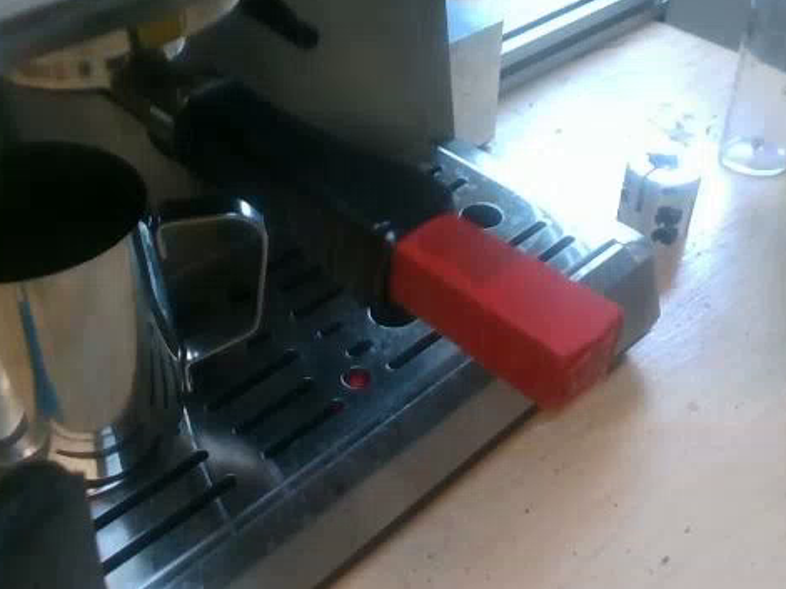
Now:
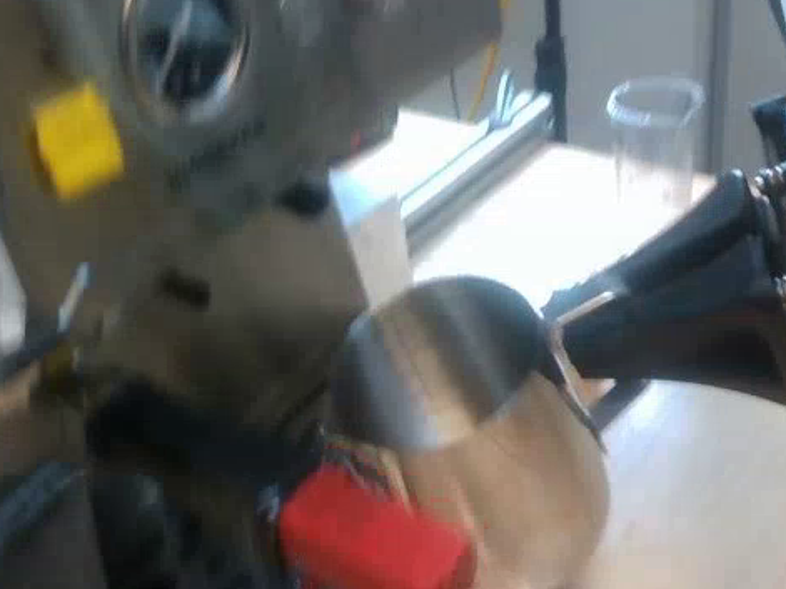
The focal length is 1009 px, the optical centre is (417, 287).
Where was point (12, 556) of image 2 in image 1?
on the gripper
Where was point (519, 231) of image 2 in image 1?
[616, 100]
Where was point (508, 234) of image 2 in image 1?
[603, 101]
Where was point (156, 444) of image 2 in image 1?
[256, 157]
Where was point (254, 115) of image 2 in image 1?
out of view
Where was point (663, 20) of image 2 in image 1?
out of view
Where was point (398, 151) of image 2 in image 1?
out of view
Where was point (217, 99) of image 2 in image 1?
out of view
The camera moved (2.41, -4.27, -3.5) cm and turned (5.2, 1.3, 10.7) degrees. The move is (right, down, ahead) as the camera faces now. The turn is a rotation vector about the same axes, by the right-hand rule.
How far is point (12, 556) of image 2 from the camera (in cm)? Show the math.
Match in image 1: it moves with the camera, so can't triangulate
Depth by eye ≈ 10.0 cm
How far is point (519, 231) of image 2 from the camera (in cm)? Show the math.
Match in image 1: (616, 100)
Lens distortion: small
Corrected for the turn = (616, 100) rotated by (-5.2, -1.3, -10.7) degrees = (561, 163)
Parallax in y = 163 - 231 = -68 px
Pixels from centre = 163 - 287 = -124 px
Depth = (focal length · move down - pixels from centre · move ahead) / parallax = (1009 · (-4.27) - (-124) · (-3.5)) / (-68) = (-4308.43 - 434) / (-68) = -4742.43 / (-68) = 69.7 cm
